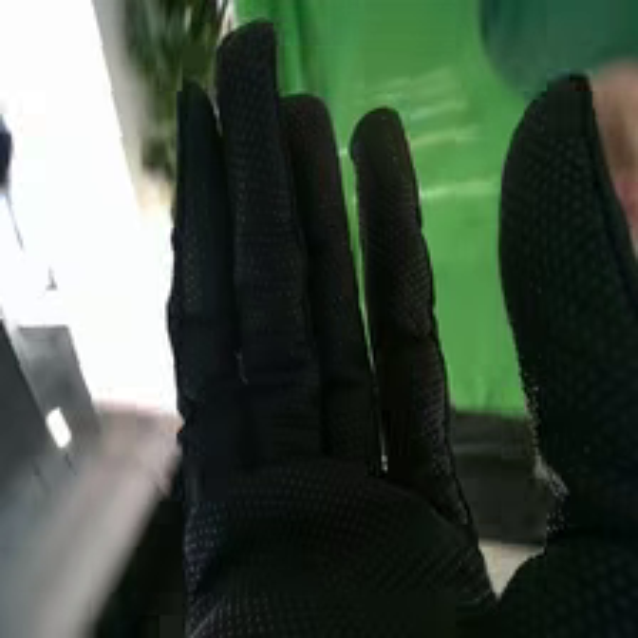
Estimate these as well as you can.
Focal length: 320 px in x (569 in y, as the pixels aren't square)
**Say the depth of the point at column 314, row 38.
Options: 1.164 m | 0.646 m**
1.164 m

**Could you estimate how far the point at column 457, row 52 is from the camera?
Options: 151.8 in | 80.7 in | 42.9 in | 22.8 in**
42.9 in

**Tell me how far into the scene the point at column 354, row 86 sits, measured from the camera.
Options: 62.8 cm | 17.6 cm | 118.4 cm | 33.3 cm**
118.4 cm

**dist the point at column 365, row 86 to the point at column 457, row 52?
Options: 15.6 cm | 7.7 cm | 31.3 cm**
31.3 cm

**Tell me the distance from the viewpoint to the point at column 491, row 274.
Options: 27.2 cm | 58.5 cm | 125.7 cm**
125.7 cm

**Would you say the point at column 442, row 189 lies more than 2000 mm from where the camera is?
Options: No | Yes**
No

